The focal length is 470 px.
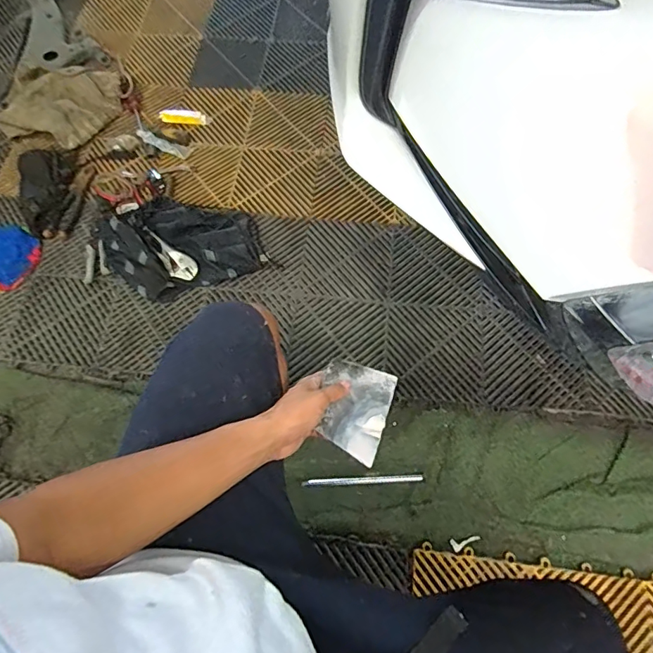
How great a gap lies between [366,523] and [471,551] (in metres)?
0.187

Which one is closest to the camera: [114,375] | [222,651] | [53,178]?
[222,651]

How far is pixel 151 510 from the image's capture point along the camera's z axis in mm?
463

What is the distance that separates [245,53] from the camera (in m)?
1.295

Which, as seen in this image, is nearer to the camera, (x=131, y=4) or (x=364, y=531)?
(x=364, y=531)

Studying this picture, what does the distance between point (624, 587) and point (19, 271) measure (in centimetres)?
132.6

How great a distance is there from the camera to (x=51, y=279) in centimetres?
104.4

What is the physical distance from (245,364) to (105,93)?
101.7 centimetres

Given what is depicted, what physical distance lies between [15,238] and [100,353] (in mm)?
346

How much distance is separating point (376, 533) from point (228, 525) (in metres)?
0.386

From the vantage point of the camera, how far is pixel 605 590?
806mm

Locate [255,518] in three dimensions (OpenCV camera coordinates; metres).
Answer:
(-0.082, 0.224, 0.572)

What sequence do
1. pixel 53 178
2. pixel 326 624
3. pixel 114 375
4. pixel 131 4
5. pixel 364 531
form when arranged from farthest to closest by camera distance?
pixel 131 4 > pixel 53 178 > pixel 114 375 > pixel 364 531 > pixel 326 624

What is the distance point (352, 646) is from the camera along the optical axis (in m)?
0.490

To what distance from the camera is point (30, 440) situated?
951 mm

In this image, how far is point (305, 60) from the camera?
4.102 feet

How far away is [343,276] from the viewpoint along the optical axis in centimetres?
101.8

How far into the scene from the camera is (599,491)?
85.9 centimetres

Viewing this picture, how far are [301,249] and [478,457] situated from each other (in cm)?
56.6

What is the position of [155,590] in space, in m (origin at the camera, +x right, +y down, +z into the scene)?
(-0.145, 0.223, 0.422)

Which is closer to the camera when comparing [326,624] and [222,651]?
[222,651]

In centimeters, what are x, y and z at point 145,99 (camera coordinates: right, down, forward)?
(-47.3, -59.8, 120.8)

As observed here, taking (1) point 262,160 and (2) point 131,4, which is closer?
(1) point 262,160
